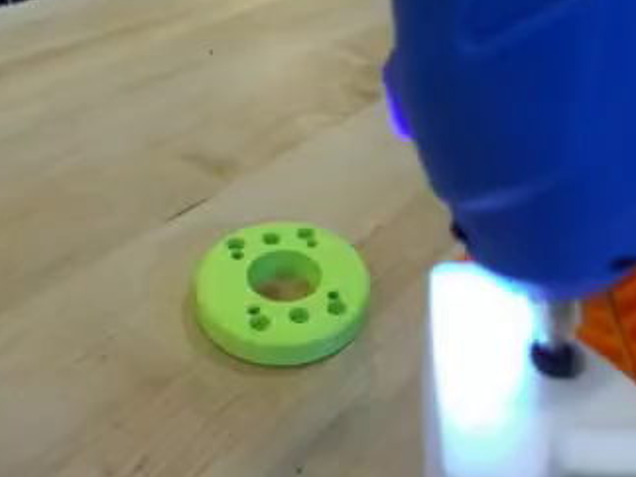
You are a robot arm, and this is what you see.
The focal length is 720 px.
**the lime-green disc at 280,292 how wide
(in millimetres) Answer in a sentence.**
I'd put it at 86 millimeters.

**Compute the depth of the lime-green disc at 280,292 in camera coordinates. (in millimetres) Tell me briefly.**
Close to 381 millimeters.

